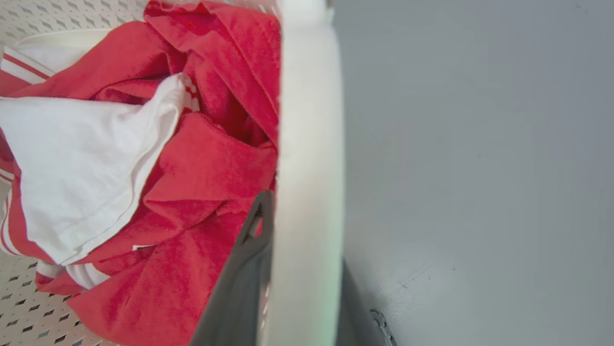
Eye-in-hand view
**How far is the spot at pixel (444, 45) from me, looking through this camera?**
The spot at pixel (444, 45) sits about 213mm away.

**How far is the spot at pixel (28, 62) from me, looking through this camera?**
The spot at pixel (28, 62) sits about 197mm away.

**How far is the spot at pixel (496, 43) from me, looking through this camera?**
The spot at pixel (496, 43) sits about 214mm away.

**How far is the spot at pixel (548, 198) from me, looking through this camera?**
The spot at pixel (548, 198) sits about 219mm away.

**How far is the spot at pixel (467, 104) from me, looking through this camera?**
The spot at pixel (467, 104) sits about 215mm away.

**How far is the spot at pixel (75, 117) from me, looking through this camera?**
The spot at pixel (75, 117) sits about 170mm away.

